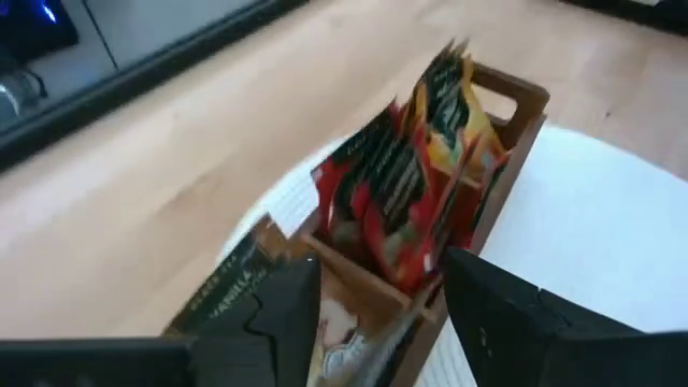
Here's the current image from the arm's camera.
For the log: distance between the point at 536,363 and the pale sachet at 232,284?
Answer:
~0.099 m
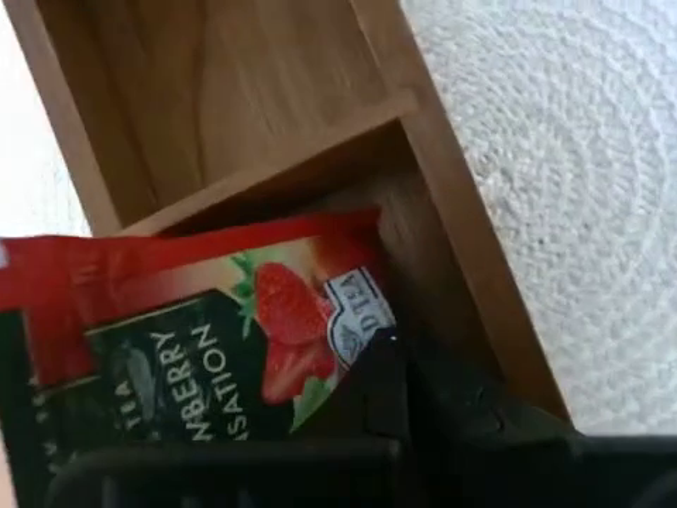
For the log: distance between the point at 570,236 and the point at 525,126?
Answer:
~0.037 m
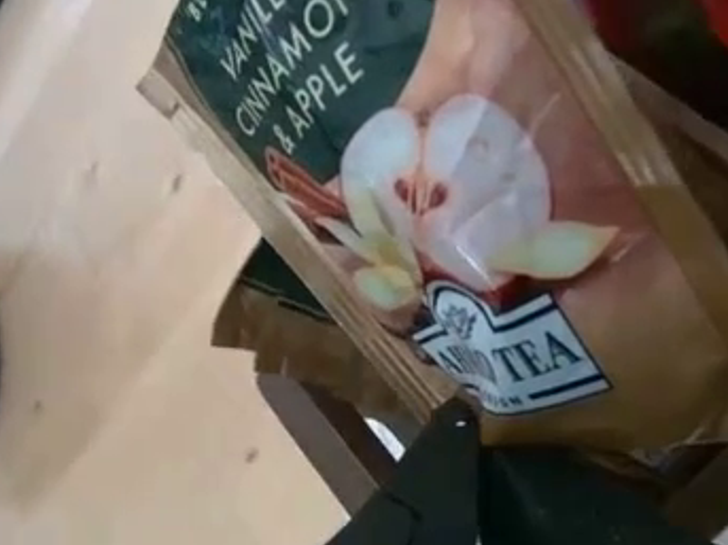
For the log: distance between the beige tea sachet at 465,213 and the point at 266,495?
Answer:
~0.156 m
